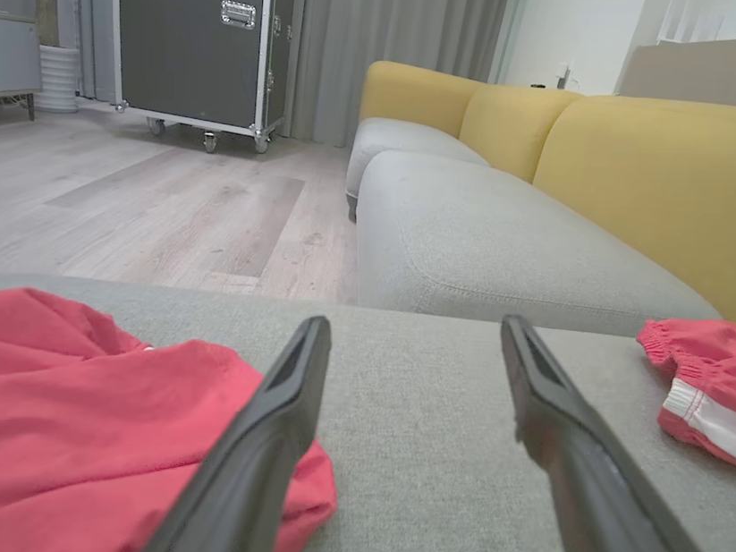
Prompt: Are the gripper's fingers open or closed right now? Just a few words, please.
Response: Open, holding nothing

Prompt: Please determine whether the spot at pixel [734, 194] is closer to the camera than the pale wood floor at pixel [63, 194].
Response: Yes.

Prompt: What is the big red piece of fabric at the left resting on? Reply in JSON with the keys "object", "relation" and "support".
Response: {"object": "red fabric", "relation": "on", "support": "grey sofa seat"}

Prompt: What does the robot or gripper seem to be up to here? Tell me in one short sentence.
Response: It seems to be picking up or tidying clothes left on a sofa.

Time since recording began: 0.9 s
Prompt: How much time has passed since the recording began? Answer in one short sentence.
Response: 0.9 s has passed since the recording began.

